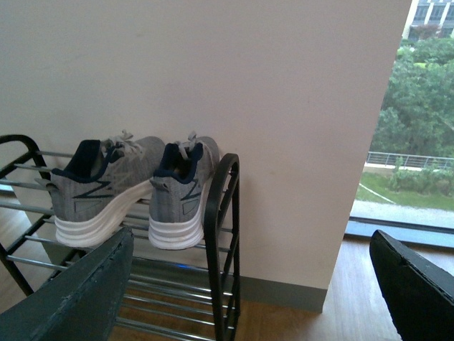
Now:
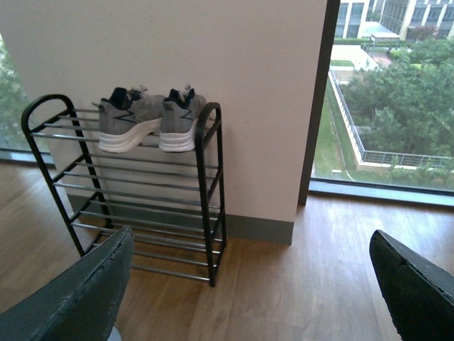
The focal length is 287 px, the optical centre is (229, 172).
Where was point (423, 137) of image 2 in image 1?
[427, 137]
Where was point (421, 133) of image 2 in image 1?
[425, 134]
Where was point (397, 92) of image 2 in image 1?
[401, 92]
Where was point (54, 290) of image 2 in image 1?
on the gripper
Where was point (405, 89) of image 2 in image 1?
[410, 89]
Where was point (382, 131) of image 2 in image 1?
[386, 132]
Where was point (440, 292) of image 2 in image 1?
on the gripper
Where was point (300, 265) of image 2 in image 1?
hidden
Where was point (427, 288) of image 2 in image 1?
on the gripper
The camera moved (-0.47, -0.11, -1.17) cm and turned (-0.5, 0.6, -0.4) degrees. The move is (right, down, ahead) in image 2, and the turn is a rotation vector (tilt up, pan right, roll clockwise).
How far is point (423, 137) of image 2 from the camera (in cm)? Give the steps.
Same point in image 1: (427, 137)
Lens distortion: small
With the camera's turn undone = (427, 137) rotated by (0.5, -0.6, 0.4) degrees = (423, 136)
Disparity in y = 136 - 137 = -1 px, too small to triangulate
Estimated depth ≈ 110.4 cm
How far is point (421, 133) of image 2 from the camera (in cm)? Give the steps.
Same point in image 1: (425, 134)
Lens distortion: small
With the camera's turn undone = (425, 134) rotated by (0.5, -0.6, 0.4) degrees = (421, 133)
Disparity in x = 421 - 421 = 0 px, too small to triangulate
Estimated depth ≈ 109.8 cm
